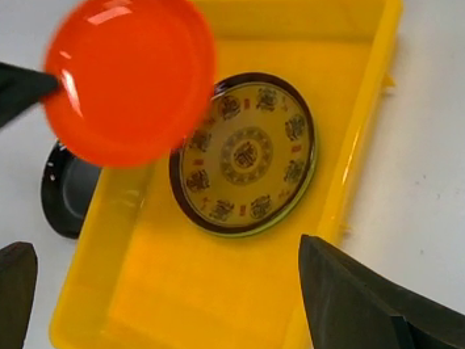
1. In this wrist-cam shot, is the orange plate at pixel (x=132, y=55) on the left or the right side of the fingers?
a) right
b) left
b)
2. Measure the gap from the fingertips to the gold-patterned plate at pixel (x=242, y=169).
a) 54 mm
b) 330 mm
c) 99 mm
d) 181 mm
b)
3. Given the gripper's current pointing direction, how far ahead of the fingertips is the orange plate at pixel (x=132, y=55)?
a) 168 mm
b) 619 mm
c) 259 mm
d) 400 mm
c)
